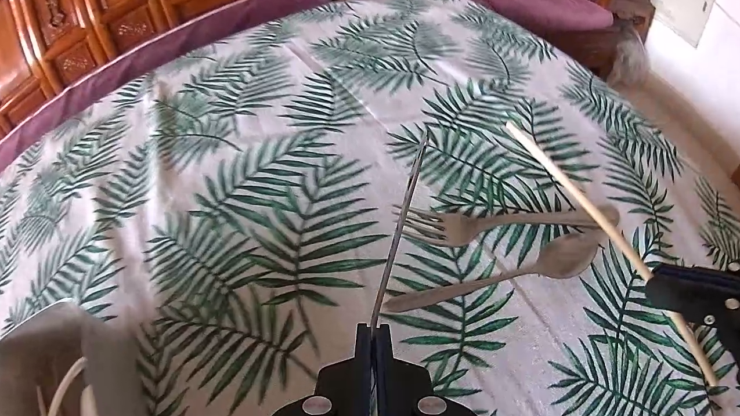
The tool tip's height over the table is 6.2 centimetres.
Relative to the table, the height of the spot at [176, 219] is 0.0 centimetres.
